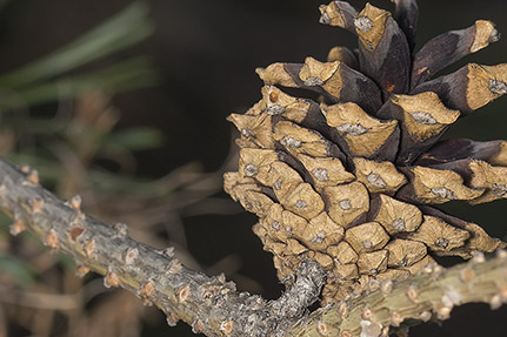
Grasp planning: width of the upper pine cone located at (373, 148)? Report lengths in mm.
Width-wise, the upper pine cone located at (373, 148) comes in at 43 millimetres.

